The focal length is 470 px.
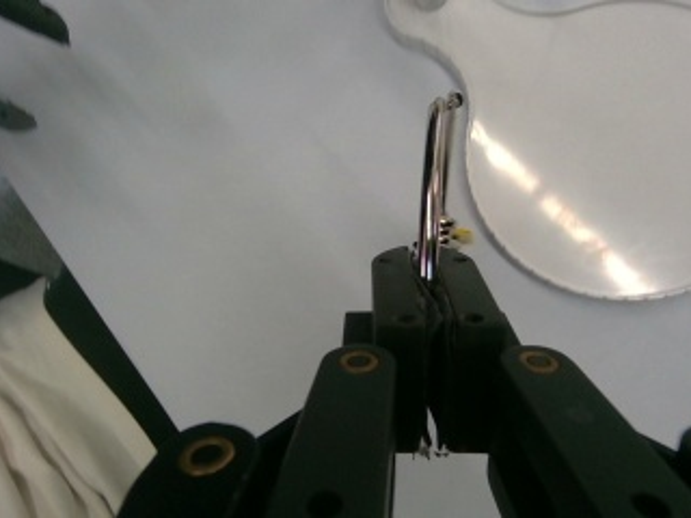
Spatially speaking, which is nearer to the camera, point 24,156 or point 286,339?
point 286,339

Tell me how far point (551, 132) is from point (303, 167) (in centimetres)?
15.4

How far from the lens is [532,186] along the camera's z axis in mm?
258

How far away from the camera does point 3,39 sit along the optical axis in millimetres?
392

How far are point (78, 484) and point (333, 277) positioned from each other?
28.2cm

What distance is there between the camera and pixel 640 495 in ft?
0.148

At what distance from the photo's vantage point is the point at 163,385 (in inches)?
12.99

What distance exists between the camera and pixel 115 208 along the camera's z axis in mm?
351

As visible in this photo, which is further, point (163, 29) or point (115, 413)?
point (115, 413)

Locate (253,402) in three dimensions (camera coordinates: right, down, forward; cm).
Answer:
(-5.9, 9.3, 31.0)

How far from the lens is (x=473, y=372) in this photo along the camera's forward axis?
78mm

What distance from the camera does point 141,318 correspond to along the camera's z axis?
0.339 meters

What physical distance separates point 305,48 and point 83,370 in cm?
32.5

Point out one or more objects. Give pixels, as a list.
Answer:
- thin metal ring [435, 173]

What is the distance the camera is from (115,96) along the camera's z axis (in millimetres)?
358

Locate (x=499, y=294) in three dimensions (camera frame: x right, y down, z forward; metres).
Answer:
(0.091, 0.021, 0.269)

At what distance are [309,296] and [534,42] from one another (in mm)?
205

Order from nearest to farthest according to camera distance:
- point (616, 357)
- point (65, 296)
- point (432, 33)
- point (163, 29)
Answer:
1. point (616, 357)
2. point (432, 33)
3. point (163, 29)
4. point (65, 296)
